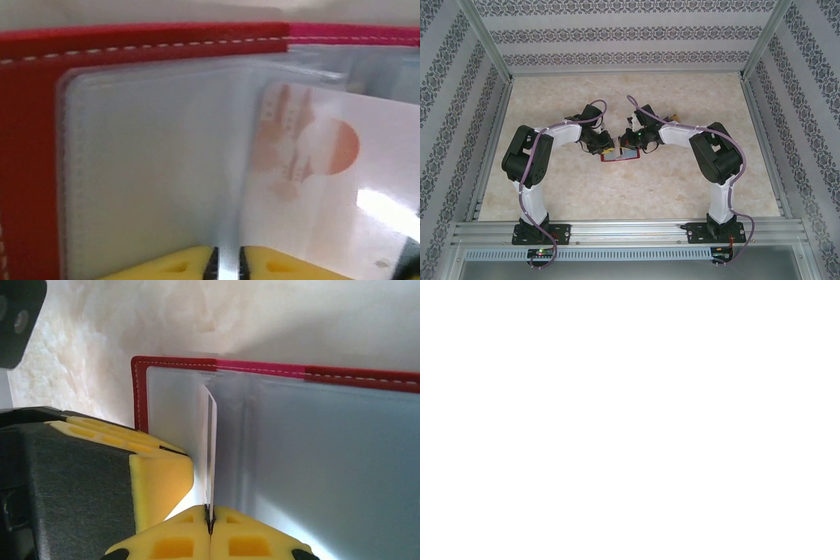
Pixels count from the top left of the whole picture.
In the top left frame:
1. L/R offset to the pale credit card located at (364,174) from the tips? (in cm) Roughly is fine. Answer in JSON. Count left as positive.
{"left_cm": -3}
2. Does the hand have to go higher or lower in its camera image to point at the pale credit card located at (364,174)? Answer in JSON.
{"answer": "up"}
